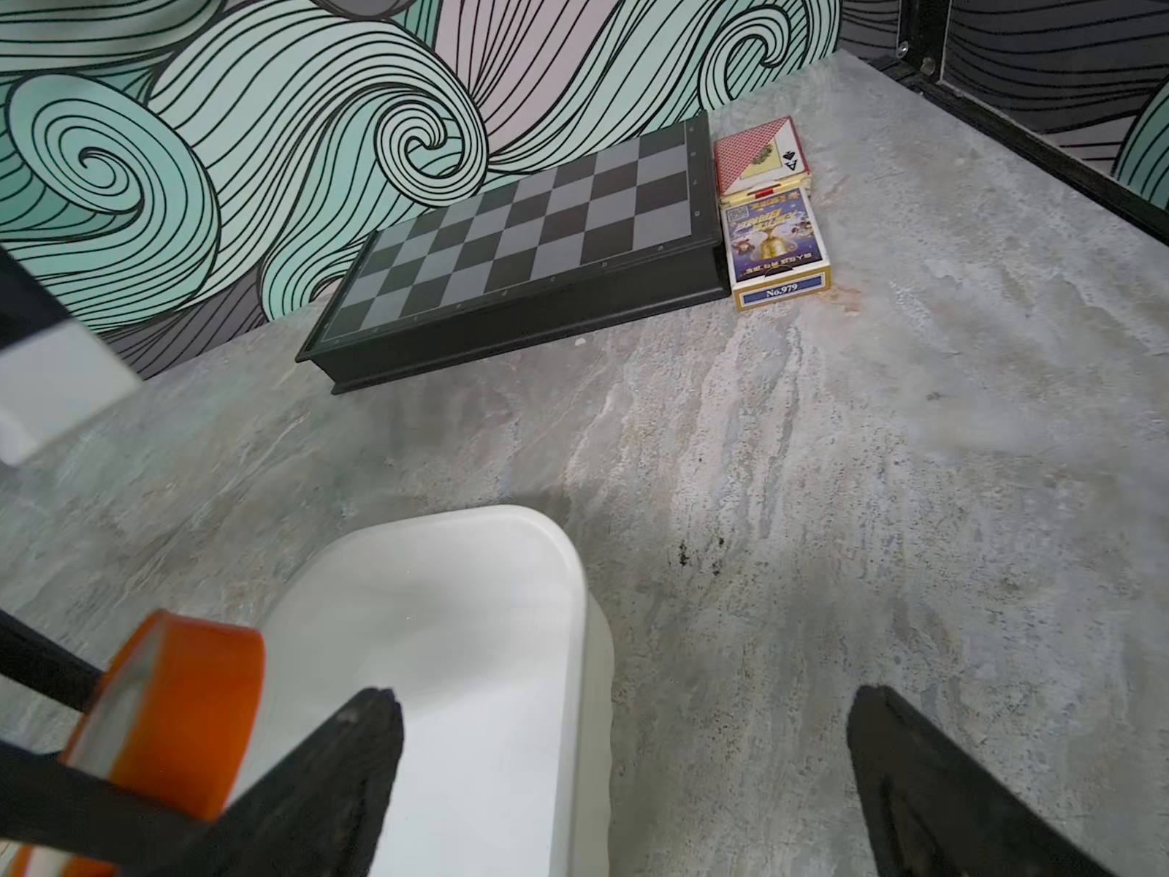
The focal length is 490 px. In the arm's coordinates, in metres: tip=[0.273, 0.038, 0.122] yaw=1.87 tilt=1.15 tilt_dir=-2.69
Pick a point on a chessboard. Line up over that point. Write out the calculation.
Chessboard: at (582, 248)
Spot straight below the gripper: (724, 779)
Error right in the image: about -0.059 m
Error up in the image: about 0.304 m
Image right, in the arm's axes = (cos(yaw), sin(yaw)) = (cos(1.87), sin(1.87)) = (-0.295, 0.956)
Image up, in the arm's axes = (-sin(yaw), cos(yaw)) = (-0.956, -0.295)
Move = error right * image right + error up * image up = -0.059 * (-0.295, 0.956) + 0.304 * (-0.956, -0.295) = (-0.273, -0.146) m
Target = tip + move = (0.273, 0.038) + (-0.273, -0.146) = (0.000, -0.108) m
Distance to move = sqrt((-0.273)^2 + (-0.146)^2) = 0.310 m
Lined up to begin with (within 0.02 m)? 0.310 >= 0.02, so no
